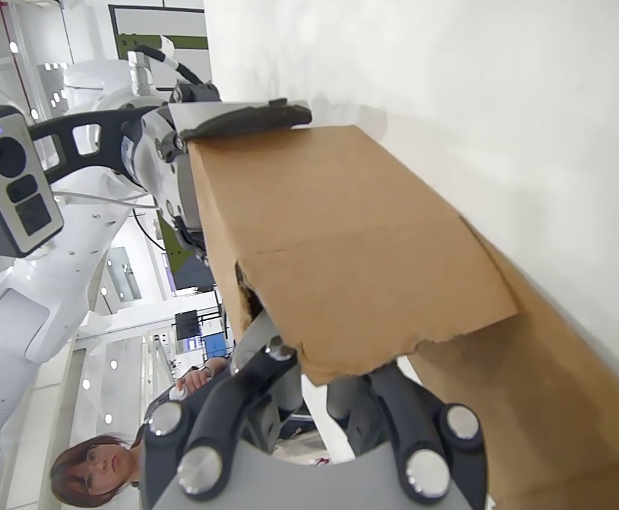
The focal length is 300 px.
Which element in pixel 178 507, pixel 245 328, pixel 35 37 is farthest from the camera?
pixel 35 37

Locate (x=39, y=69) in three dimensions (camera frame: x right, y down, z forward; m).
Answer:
(-4.896, -3.360, 5.238)

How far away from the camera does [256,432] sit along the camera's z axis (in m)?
0.07

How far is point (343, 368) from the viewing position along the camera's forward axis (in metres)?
0.08

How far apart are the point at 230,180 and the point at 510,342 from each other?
4.36 inches

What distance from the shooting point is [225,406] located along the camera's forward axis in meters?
0.07

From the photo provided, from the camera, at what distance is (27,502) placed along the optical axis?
321.7 centimetres

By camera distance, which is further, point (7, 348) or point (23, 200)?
point (7, 348)

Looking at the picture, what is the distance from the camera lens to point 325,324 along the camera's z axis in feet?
0.27

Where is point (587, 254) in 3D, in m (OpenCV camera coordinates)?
(0.069, 0.000, 0.067)

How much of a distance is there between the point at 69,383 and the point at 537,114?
6.43 metres

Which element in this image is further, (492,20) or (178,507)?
(492,20)

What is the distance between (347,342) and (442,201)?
0.07 metres

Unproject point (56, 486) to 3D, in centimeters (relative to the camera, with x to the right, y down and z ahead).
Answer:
(-69.4, 62.9, 76.8)

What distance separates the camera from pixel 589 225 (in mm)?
65

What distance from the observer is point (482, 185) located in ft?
0.30

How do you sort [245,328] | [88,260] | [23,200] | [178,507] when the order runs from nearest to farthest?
[178,507]
[245,328]
[23,200]
[88,260]

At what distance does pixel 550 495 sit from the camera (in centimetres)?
8.2

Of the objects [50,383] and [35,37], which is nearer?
[50,383]

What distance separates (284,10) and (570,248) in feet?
0.74

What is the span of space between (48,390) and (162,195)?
6.06 m

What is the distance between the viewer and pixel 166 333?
5818 millimetres

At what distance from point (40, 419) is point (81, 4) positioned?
6542 millimetres
